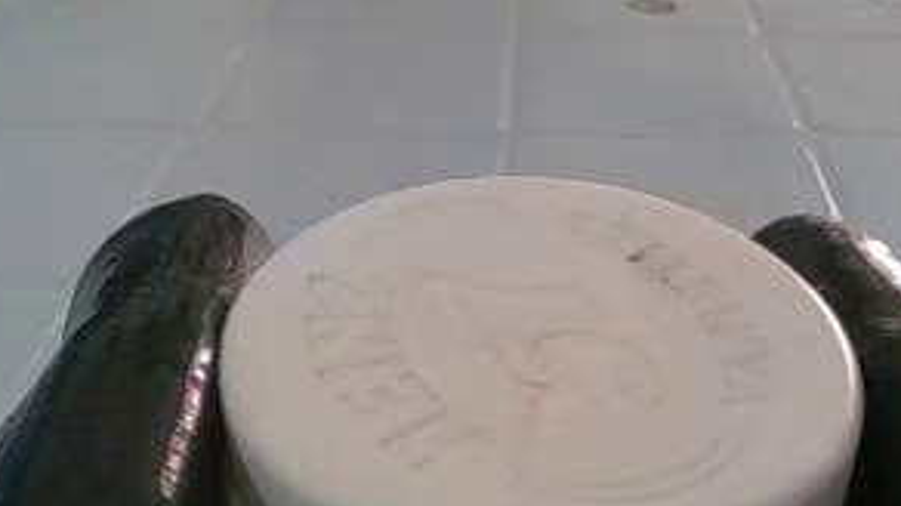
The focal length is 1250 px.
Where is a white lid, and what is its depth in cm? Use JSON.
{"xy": [544, 418], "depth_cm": 6.7}
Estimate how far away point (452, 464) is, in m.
0.064
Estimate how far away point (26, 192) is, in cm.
38.5
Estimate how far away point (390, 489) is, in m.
0.062
